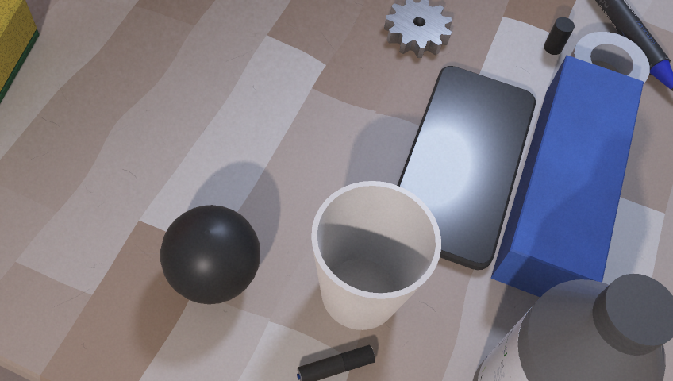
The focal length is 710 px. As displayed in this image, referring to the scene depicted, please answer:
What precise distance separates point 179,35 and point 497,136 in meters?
0.242

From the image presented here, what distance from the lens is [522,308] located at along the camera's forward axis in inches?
17.25

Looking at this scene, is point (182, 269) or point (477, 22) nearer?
point (182, 269)

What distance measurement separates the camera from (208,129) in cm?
48.4

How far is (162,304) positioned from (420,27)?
0.276 m

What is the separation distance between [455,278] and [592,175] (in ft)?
0.348

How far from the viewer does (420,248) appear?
0.392 meters

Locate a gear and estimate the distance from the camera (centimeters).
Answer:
(417, 27), 53.2 centimeters

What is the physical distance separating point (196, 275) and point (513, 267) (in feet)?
0.611

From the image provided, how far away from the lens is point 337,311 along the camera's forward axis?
401 millimetres

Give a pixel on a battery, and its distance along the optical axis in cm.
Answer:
(336,364), 40.0 cm

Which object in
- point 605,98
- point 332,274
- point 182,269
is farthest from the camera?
point 605,98

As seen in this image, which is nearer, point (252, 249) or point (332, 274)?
point (332, 274)

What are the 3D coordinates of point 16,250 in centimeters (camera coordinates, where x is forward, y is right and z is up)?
(42.9, -19.4, -3.6)

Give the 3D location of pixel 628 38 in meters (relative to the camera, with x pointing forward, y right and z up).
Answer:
(0.547, 0.225, 0.117)

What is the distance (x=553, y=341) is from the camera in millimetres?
307

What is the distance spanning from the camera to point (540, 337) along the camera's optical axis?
12.33 inches

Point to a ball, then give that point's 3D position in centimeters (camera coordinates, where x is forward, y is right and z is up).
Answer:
(209, 254), at (38.0, -6.8, -3.4)

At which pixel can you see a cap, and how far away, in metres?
[559, 36], 0.528 metres

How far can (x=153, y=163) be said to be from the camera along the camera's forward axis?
468mm

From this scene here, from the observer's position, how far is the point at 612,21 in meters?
0.559
